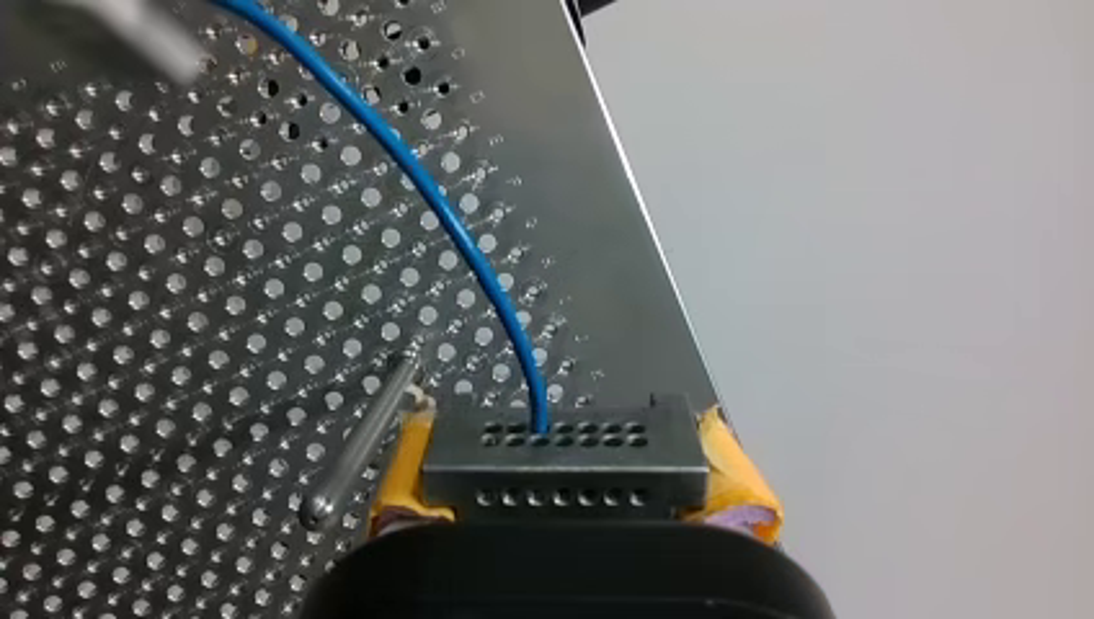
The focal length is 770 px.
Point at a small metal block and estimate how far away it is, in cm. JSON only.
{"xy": [612, 468], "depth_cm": 10.9}
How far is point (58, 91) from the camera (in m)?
0.34
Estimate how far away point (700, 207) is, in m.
0.37
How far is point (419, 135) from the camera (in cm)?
35.0
